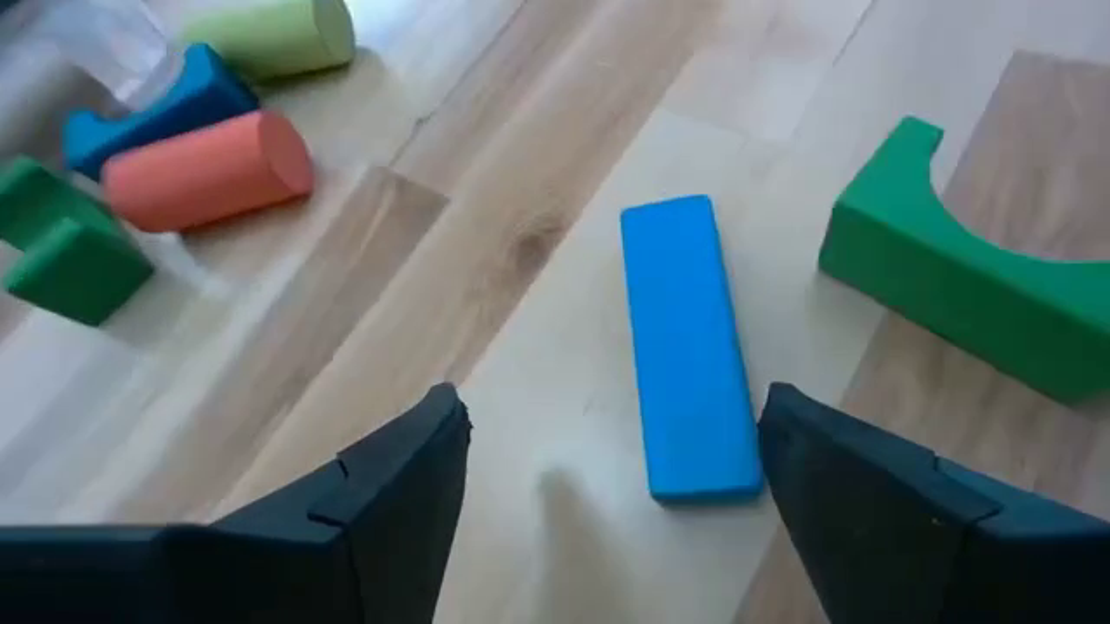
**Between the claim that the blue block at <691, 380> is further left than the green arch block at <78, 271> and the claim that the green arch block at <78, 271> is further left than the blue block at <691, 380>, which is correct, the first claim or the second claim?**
the second claim

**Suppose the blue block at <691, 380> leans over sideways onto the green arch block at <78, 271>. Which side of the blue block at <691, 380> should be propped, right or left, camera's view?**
left

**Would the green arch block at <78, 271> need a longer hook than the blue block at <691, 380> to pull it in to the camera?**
yes

